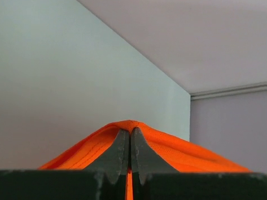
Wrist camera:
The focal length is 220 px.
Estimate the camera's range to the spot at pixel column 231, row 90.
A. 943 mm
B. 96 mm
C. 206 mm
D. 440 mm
A
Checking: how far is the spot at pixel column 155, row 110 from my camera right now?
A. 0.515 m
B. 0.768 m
B
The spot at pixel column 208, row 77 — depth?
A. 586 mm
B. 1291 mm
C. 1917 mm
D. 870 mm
D
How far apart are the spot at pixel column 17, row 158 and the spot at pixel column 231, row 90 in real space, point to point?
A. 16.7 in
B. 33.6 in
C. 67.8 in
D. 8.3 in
B
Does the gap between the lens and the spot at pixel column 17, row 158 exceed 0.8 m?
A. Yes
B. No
B
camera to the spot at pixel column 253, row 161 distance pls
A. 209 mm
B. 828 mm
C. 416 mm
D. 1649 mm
B
